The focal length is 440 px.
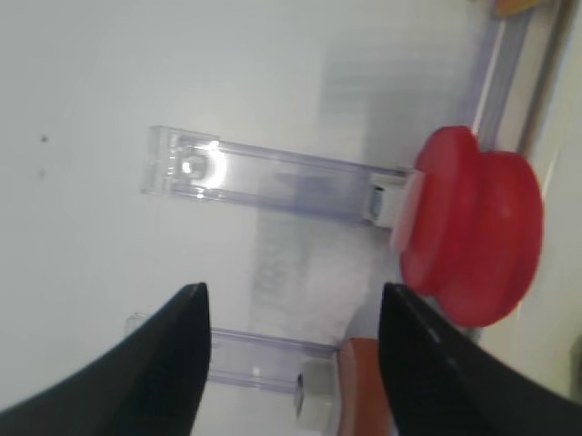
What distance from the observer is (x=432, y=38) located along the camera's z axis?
0.243 meters

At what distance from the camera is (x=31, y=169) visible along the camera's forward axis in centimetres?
26.1

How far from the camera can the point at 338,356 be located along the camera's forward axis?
0.805ft

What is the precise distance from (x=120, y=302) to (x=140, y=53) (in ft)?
0.486

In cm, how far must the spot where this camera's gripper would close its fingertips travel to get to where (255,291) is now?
15.4

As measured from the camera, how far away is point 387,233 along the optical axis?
0.859 feet

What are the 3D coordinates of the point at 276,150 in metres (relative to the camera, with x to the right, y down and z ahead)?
(-0.009, -0.027, 0.256)

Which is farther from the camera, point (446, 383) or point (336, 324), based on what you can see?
point (336, 324)

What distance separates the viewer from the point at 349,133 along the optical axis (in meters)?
0.253

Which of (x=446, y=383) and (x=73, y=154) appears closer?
(x=446, y=383)

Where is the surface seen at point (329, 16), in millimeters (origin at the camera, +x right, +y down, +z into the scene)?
(20, -98, 243)

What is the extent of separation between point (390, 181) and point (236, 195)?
8.8 centimetres

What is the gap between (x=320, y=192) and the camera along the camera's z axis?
0.259m

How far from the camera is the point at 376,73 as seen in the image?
247 mm

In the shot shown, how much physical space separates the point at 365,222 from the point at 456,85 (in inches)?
3.58

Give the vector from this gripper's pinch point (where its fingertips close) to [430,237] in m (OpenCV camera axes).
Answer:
(0.057, -0.011, 0.067)

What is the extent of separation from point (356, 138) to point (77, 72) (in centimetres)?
16.1

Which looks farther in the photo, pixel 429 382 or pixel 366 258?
pixel 366 258

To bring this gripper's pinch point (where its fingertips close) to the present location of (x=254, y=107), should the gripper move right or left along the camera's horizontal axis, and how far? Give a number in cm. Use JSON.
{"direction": "left", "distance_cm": 2.2}

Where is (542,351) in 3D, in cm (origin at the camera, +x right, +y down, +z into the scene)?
(15.1, 9.2, 27.0)

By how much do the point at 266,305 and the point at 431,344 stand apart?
0.195 meters

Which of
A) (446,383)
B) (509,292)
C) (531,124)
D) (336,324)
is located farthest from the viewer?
(336,324)

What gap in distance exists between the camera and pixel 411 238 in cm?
21.0

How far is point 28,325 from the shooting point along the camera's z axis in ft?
0.909

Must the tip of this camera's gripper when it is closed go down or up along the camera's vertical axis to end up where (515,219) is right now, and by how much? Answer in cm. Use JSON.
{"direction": "up", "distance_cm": 1.9}

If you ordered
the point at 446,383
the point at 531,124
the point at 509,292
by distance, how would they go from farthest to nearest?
the point at 531,124 → the point at 509,292 → the point at 446,383

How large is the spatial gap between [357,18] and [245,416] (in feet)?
0.815
